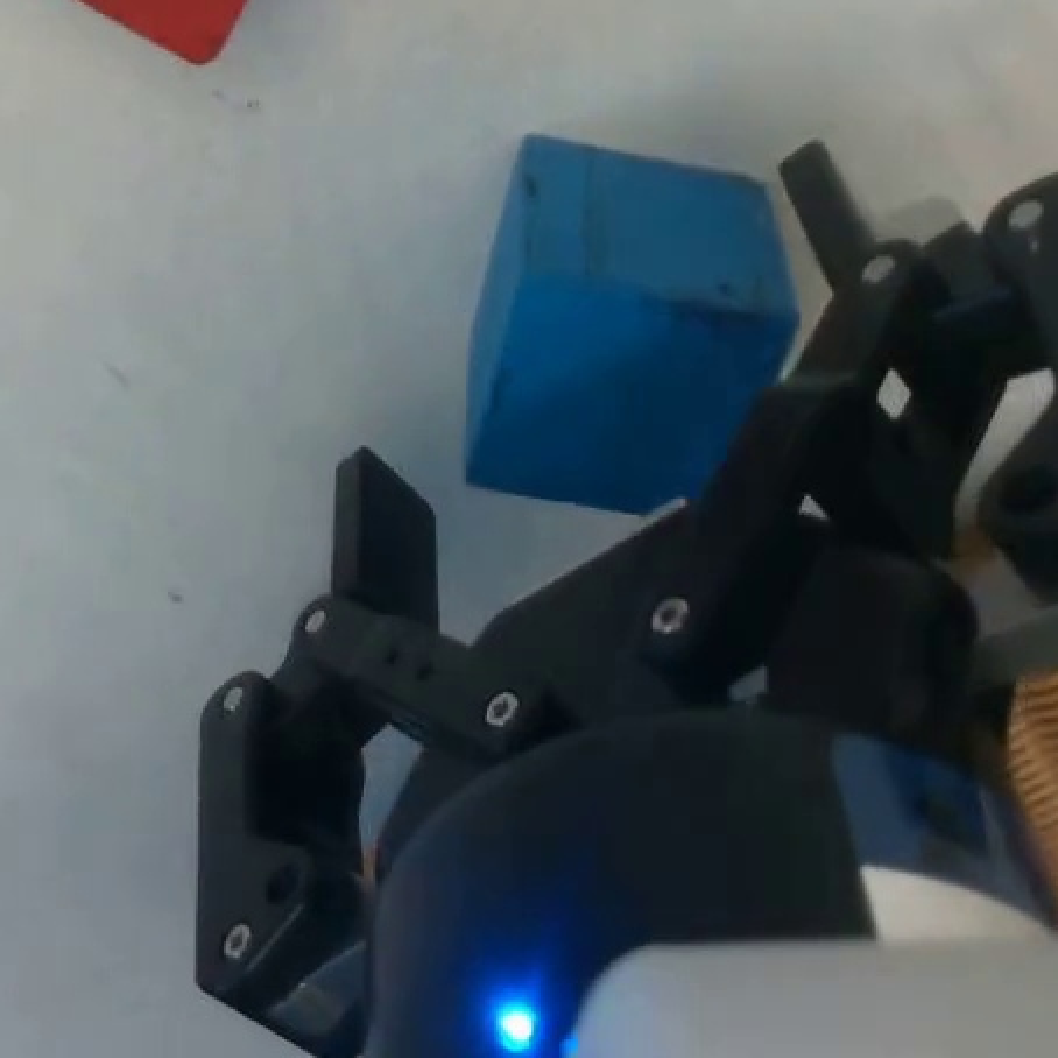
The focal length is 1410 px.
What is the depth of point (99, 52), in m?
0.270
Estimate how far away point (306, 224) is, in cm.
29.1
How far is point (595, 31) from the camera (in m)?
0.261
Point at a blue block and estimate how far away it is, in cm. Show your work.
Position in the image: (637, 318)
Endpoints: (600, 507), (667, 164)
Span in pixels = √((667 − 600)² + (507 − 164)²) = 349 px
Physical span ≈ 6.7 cm
Depth = focal length × physical span ÷ span in pixels = 1410 × 6.7 ÷ 349 = 27.1 cm
